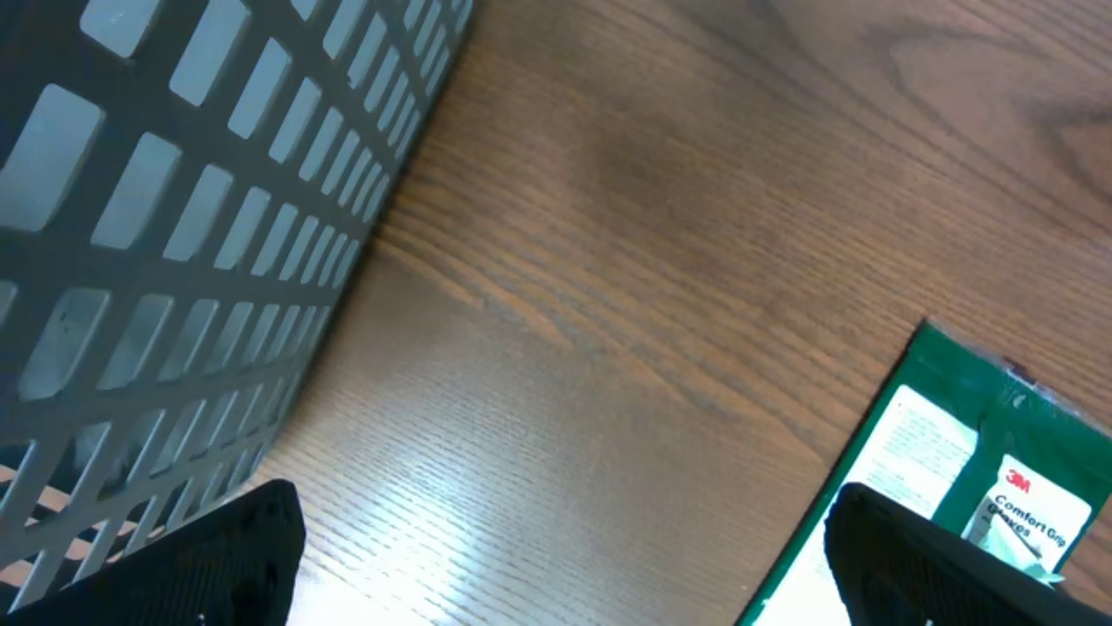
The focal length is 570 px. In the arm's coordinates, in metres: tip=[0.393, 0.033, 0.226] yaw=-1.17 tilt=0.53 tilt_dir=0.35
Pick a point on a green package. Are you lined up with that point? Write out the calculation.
Green package: at (975, 449)
Where the gripper would land: (543, 402)
Error right in the picture ≈ 0.250 m
Error up in the picture ≈ -0.023 m
Picture right, in the arm's axes = (cos(yaw), sin(yaw)) = (cos(-1.17), sin(-1.17)) = (0.390, -0.921)
Picture up, in the arm's axes = (-sin(yaw), cos(yaw)) = (0.921, 0.390)
Move = error right * picture right + error up * picture up = 0.250 * (0.390, -0.921) + (-0.023) * (0.921, 0.390) = (0.076, -0.239) m
New position = tip + move = (0.393, 0.033) + (0.076, -0.239) = (0.469, -0.206) m
Distance to move = sqrt(0.076^2 + (-0.239)^2) = 0.251 m
Lined up (within 0.02 m)? 0.251 >= 0.02, so no
